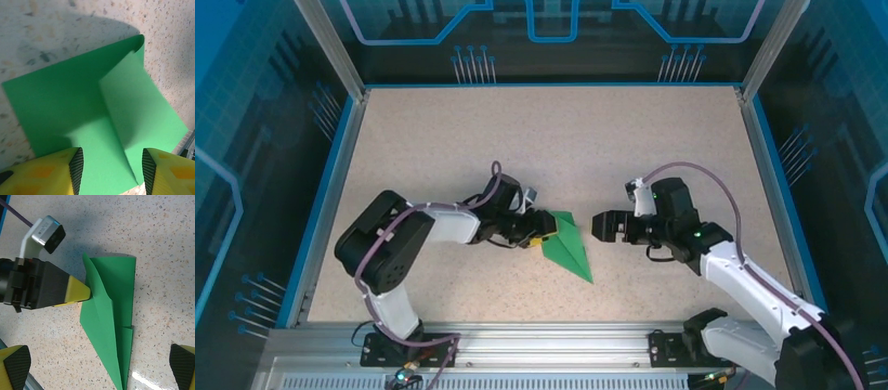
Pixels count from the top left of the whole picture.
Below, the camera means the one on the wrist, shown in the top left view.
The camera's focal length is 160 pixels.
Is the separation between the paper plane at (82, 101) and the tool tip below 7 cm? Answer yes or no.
yes

